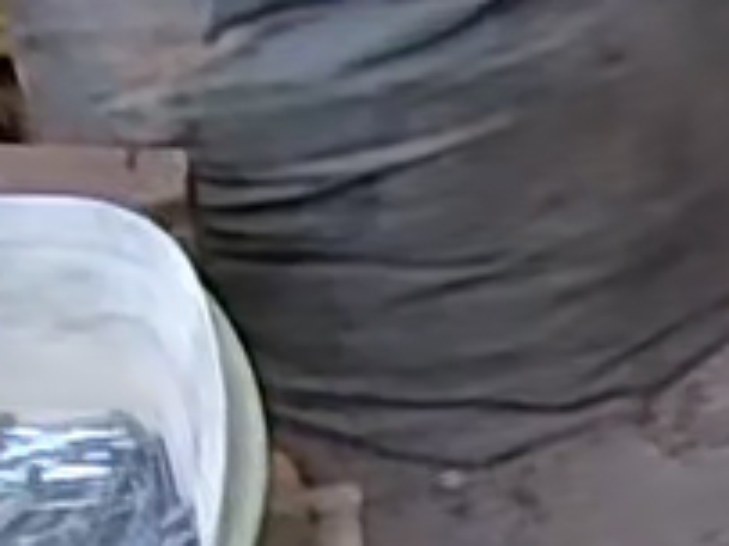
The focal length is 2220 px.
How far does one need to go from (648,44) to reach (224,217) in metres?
0.188

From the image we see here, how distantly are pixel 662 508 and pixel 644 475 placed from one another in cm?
2.1

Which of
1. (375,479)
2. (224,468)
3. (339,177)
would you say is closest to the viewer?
(224,468)

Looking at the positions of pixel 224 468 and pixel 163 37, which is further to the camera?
pixel 163 37

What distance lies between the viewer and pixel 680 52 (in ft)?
3.031

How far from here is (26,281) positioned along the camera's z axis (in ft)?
2.091

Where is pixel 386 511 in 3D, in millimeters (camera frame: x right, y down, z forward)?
(10, 107, 995)

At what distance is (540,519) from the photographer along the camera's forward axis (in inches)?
39.77

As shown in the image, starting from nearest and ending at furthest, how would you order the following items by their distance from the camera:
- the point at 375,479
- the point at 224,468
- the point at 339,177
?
the point at 224,468 < the point at 339,177 < the point at 375,479

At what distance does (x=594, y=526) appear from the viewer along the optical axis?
1.007 m

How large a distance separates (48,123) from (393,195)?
146 mm

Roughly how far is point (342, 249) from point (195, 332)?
1.076 feet

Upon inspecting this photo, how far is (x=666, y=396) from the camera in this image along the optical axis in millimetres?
1049

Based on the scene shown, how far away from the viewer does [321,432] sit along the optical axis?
3.290 ft

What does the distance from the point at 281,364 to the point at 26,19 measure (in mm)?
184

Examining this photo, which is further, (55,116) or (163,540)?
(55,116)

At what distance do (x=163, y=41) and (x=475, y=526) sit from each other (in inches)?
10.27

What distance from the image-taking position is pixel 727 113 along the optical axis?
0.976m

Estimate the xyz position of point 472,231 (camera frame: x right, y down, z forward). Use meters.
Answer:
(0.046, -0.018, 0.945)

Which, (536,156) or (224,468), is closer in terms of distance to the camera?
(224,468)

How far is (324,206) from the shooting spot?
0.921 metres

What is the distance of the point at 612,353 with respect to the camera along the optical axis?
3.367 feet

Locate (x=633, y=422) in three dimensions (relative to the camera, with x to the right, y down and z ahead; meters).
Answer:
(0.127, 0.070, 1.041)
